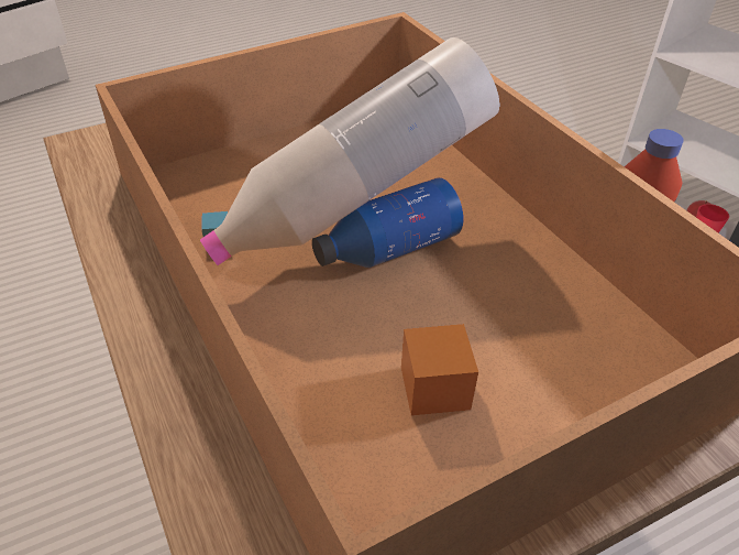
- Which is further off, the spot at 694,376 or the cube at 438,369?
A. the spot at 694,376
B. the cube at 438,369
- B
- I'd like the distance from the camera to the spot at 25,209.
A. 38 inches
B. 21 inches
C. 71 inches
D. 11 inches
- C
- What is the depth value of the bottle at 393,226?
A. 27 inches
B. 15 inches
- A
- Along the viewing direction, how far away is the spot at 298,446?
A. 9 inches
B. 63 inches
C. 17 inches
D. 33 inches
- C
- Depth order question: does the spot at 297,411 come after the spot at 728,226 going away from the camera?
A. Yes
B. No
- B
